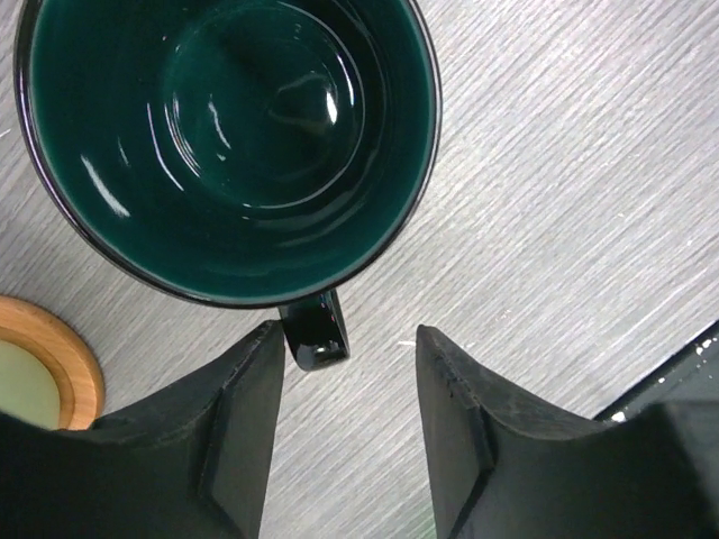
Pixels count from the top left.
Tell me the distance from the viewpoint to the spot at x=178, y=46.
6.5 inches or so.
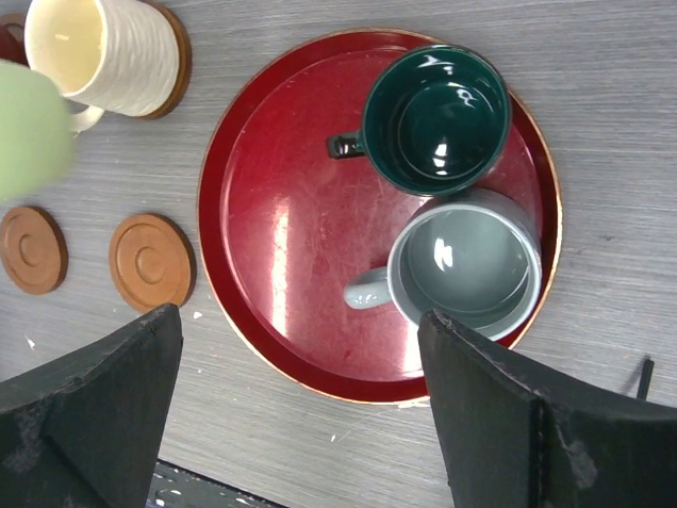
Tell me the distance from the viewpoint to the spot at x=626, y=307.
13.5 inches or so.
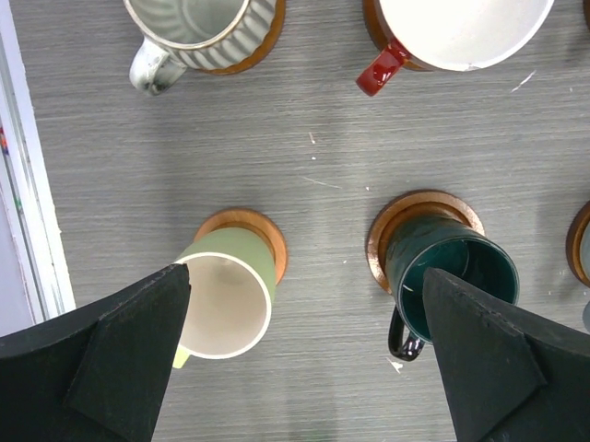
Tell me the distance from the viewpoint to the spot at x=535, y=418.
2.9 inches or so.
